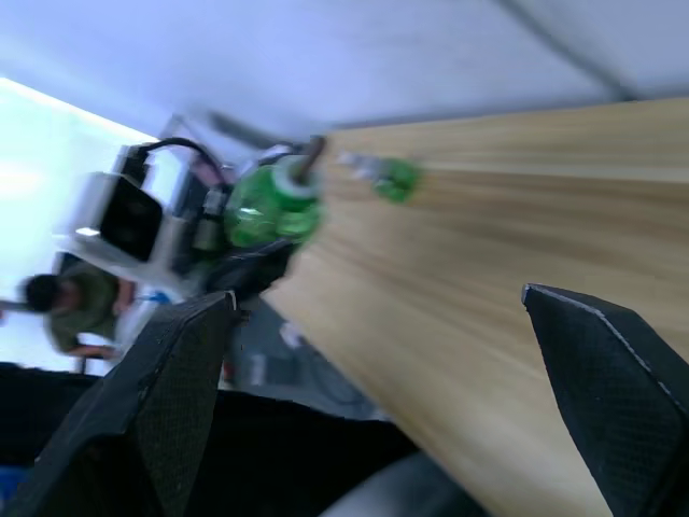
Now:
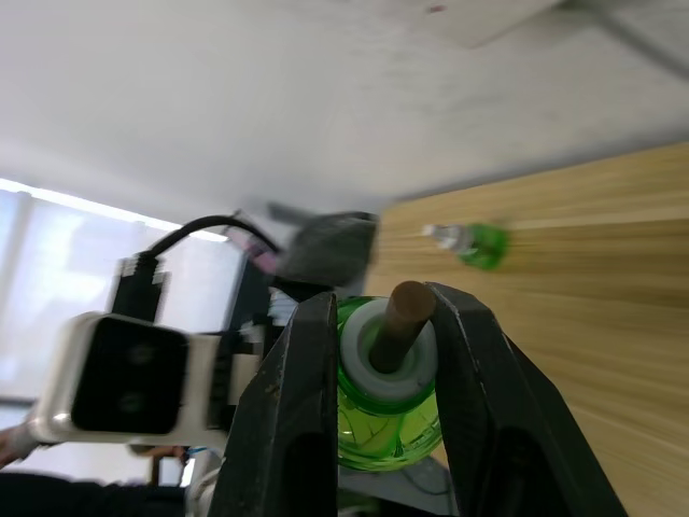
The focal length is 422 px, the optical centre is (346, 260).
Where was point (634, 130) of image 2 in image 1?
[529, 92]
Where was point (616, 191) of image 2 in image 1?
[505, 144]
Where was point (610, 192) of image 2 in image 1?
[501, 144]
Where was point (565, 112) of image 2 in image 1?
[474, 65]
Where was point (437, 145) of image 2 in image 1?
[367, 79]
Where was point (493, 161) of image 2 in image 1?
[417, 101]
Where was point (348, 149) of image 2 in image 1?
[285, 69]
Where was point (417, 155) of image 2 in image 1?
[349, 85]
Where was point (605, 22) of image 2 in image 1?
out of view
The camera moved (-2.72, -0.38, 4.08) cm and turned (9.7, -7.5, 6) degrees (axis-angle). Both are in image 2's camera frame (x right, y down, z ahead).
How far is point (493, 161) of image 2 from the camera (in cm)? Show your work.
Same point in image 1: (417, 101)
Lens distortion: small
With the camera's turn undone = (417, 101) rotated by (-9.7, 7.5, -6) degrees = (457, 166)
Shift in x = 457 - 493 = -36 px
Pixels from centre = 457 - 346 = 111 px
Depth = (focal length * move right - pixels from centre * move ahead) / shift = (422 * (-2.72) - 111 * 4.08) / (-36) = (-1147.84 - 452.88) / (-36) = -1600.72 / (-36) = 44.5 cm
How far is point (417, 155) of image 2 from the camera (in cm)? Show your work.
Same point in image 1: (349, 85)
Lens distortion: small
With the camera's turn undone = (349, 85) rotated by (-9.7, 7.5, -6) degrees = (389, 161)
Shift in x = 389 - 417 = -28 px
Pixels from centre = 389 - 346 = 43 px
Depth = (focal length * move right - pixels from centre * move ahead) / shift = (422 * (-2.72) - 43 * 4.08) / (-28) = (-1147.84 - 175.44) / (-28) = -1323.28 / (-28) = 47.3 cm
